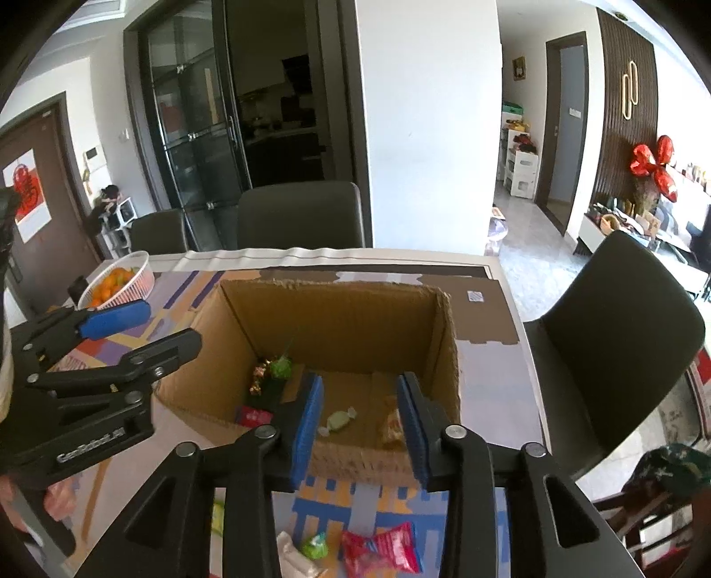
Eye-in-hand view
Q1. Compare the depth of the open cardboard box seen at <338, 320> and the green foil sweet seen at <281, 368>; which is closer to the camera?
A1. the open cardboard box

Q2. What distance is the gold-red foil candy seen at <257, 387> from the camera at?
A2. around 32.1 cm

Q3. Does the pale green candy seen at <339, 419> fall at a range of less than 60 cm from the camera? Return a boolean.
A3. true

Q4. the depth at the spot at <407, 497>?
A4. around 23.1 cm

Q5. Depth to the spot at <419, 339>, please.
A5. around 28.0 cm

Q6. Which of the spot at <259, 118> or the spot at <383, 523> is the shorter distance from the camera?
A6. the spot at <383, 523>

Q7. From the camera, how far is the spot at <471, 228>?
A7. around 126.9 cm

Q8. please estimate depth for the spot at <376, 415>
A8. around 29.8 cm

